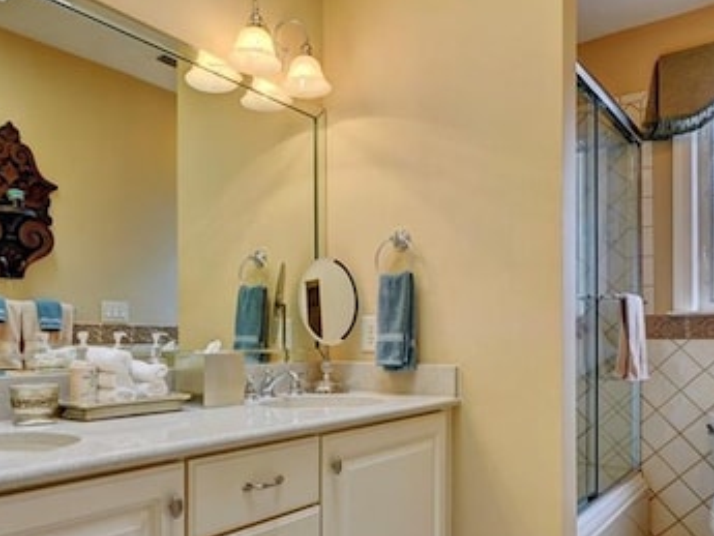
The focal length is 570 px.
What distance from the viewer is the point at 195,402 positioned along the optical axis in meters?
1.68

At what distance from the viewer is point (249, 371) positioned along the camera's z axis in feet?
6.42

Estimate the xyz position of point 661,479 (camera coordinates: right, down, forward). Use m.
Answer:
(1.45, 1.01, 2.64)

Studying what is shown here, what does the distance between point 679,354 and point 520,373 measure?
143 cm

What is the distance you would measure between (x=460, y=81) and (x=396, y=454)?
1.20 metres

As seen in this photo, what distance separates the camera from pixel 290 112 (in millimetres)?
2236

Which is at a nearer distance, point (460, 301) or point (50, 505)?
point (50, 505)

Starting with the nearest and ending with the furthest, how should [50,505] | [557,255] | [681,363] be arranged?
[50,505], [557,255], [681,363]

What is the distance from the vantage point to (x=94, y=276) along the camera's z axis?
1576mm

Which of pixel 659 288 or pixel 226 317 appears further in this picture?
pixel 659 288

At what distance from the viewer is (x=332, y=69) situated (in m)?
2.30

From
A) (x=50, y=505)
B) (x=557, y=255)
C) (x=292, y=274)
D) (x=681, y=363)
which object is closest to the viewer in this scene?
(x=50, y=505)

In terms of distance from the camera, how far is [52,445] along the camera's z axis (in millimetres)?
1208

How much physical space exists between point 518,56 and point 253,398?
4.44 ft

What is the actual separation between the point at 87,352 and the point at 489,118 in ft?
4.46

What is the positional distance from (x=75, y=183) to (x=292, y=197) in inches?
32.0

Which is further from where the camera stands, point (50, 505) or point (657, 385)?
point (657, 385)

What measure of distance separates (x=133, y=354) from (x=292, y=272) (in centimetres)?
70

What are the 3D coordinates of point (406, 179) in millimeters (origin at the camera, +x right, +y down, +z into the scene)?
(170, -295, 2016)

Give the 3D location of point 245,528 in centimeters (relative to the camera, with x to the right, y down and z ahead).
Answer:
(-23, 55, 114)

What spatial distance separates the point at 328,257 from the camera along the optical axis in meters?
2.19

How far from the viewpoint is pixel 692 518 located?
2553mm

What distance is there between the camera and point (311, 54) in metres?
2.24
